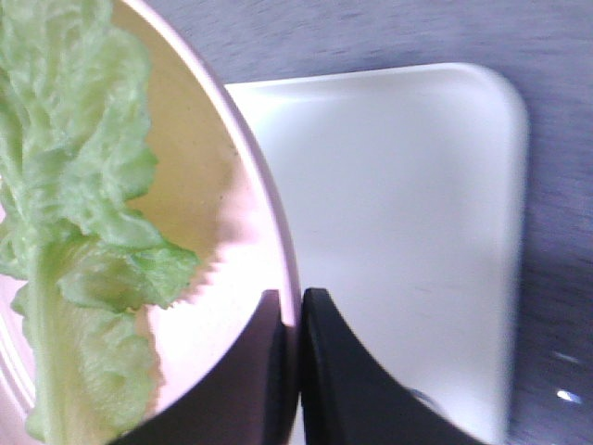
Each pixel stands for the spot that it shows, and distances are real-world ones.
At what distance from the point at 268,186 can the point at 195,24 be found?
31.4cm

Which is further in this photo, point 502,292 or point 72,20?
point 502,292

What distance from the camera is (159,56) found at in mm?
132

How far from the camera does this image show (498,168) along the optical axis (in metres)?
0.210

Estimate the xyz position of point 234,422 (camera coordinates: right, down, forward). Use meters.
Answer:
(-0.008, 0.029, 0.062)

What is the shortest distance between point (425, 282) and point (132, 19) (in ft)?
0.541

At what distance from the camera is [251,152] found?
0.110m

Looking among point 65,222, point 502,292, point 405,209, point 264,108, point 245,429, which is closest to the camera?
point 245,429

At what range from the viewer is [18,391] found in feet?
0.590

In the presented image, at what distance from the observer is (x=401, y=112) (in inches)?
9.73

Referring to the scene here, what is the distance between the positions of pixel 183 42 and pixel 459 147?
0.499 feet

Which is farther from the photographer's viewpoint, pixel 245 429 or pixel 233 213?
pixel 233 213

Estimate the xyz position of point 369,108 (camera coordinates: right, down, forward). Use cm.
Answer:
(4.2, -5.6, 25.9)

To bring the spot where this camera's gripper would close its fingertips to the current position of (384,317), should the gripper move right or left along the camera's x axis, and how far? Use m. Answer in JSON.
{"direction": "right", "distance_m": 0.044}

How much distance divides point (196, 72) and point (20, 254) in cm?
9.2

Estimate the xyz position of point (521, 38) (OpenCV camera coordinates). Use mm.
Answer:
(112, -84, 229)

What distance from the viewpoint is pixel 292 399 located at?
0.105 meters

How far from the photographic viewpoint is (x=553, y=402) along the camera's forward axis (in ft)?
0.591

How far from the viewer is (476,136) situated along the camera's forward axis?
220mm

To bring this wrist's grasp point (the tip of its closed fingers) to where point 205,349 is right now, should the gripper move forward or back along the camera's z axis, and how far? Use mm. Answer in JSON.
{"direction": "forward", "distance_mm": 43}

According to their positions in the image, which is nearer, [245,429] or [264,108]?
[245,429]

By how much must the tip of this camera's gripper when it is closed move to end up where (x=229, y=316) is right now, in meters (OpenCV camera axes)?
(-0.022, 0.007, 0.035)

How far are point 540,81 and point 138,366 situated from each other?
0.214m

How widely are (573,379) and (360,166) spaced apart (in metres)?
0.136

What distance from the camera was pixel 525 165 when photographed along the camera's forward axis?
0.209 metres

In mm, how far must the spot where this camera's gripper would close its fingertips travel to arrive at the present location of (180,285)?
53

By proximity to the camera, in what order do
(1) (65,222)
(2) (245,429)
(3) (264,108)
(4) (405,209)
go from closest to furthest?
(2) (245,429), (1) (65,222), (4) (405,209), (3) (264,108)
